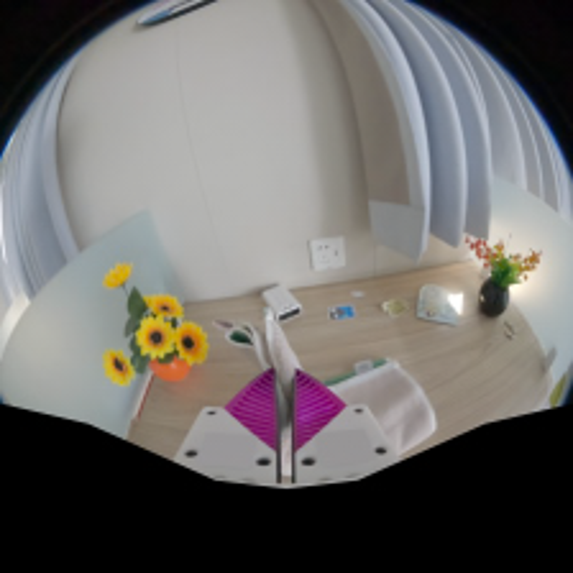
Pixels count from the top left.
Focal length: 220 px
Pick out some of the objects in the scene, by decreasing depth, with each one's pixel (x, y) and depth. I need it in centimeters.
white wall socket: [326, 254]; 57.8 cm
white box: [282, 303]; 54.9 cm
blue card: [336, 313]; 52.7 cm
yellow sticker: [395, 308]; 50.0 cm
orange flower pot: [177, 369]; 39.1 cm
yellow sunflower: [164, 305]; 36.9 cm
yellow sunflower: [193, 346]; 33.7 cm
yellow sunflower: [154, 336]; 30.2 cm
yellow sunflower: [118, 274]; 27.9 cm
yellow sunflower: [118, 369]; 26.7 cm

